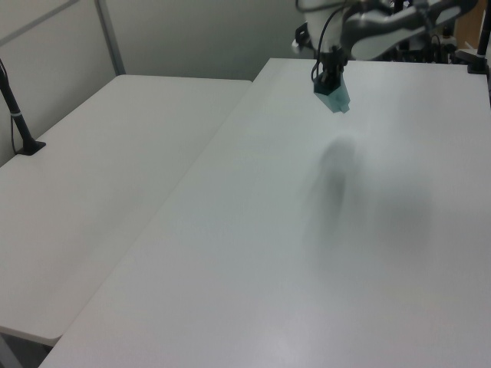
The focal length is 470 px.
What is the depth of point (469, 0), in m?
0.843
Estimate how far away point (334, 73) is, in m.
1.196
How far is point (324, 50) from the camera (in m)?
1.081
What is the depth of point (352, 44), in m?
0.935
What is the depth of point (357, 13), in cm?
92.6
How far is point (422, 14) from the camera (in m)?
0.868
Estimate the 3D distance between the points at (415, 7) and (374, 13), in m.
0.077
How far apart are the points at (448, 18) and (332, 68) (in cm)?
33.1
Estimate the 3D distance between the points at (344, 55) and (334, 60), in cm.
2.9
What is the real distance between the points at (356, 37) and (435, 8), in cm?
14.8
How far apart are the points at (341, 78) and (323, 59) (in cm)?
13.5
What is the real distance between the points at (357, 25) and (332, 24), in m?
0.097
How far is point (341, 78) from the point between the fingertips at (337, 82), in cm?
1.9
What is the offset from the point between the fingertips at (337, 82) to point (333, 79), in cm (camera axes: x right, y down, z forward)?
-2.1, 0.4, -5.7
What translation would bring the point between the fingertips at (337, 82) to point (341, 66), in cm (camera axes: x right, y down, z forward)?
-0.3, -2.7, -6.6
